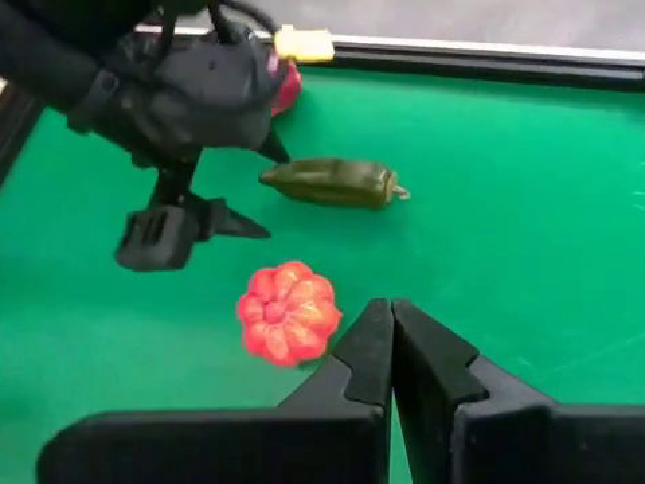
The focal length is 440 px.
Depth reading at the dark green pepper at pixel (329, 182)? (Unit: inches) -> 15.2 in.
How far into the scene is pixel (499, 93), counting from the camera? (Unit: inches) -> 15.7 in.
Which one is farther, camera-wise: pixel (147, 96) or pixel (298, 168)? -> Pixel (298, 168).
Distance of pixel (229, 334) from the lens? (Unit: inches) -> 16.2 in.
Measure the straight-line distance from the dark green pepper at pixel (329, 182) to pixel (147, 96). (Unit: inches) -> 6.9 in.
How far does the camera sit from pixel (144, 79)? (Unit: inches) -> 9.7 in.
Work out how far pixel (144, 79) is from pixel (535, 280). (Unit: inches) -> 12.0 in.
